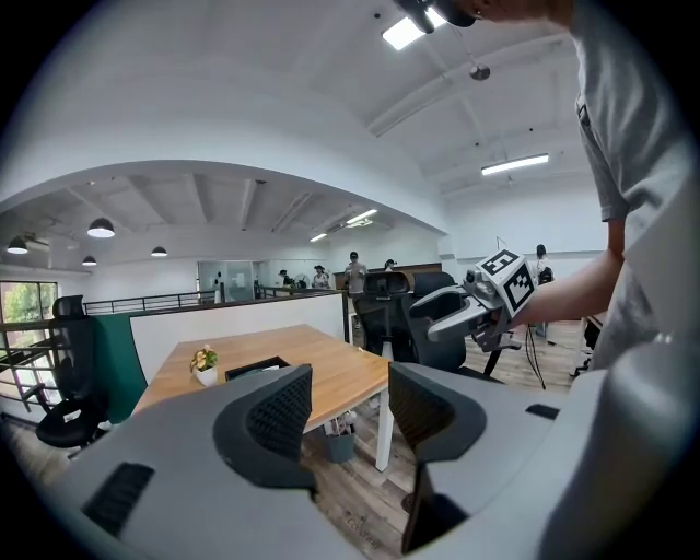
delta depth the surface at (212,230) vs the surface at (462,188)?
100 cm.

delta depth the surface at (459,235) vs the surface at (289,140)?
225 cm.

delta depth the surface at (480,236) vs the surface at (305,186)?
163 cm.

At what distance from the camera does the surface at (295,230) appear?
559 cm.

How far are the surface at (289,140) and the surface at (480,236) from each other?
418 cm.

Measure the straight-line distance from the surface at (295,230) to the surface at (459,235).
512 cm.

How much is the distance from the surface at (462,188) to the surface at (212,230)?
730 cm.

